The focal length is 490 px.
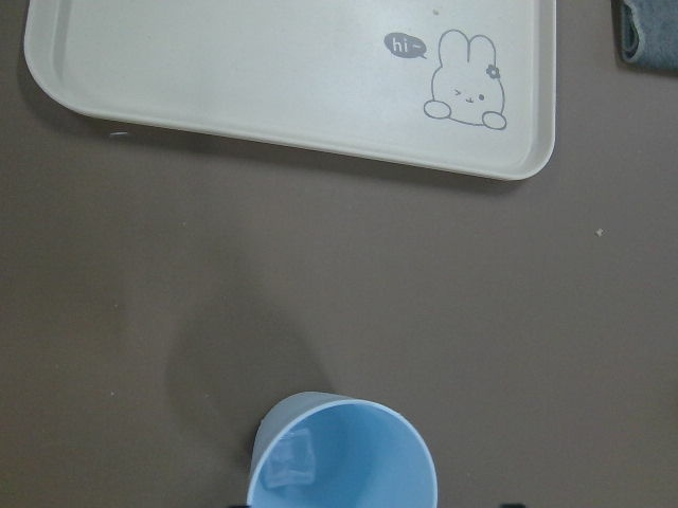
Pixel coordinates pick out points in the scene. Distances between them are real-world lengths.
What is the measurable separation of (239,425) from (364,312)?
9.2cm

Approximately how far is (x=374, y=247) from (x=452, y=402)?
0.105 meters

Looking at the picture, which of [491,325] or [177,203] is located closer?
[177,203]

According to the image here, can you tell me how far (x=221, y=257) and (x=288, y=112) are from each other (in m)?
0.092

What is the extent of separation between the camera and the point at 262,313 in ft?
0.885

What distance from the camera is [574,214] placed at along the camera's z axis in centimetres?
33.5

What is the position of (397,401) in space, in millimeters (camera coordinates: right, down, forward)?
(34, 84, 287)

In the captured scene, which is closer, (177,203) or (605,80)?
(177,203)

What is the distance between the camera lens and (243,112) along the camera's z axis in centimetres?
27.6

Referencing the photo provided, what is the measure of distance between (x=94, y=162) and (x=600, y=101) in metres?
0.332

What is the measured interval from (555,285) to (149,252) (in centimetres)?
25.2

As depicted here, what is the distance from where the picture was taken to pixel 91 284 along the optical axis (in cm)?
24.7

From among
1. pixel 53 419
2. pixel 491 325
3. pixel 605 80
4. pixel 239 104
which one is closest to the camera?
pixel 53 419

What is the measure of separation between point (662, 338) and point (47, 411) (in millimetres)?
385

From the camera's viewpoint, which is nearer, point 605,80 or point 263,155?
point 263,155

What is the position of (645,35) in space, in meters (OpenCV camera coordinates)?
(0.220, -0.159, 0.351)

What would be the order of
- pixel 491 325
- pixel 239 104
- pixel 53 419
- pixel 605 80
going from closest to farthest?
pixel 53 419, pixel 239 104, pixel 491 325, pixel 605 80

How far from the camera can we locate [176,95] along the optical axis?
266 mm

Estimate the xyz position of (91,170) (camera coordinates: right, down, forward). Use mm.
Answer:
(-127, -44, 252)

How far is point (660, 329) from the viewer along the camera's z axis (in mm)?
347

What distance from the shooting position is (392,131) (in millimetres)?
301

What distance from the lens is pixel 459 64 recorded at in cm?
31.9

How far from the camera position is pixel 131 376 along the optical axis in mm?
248
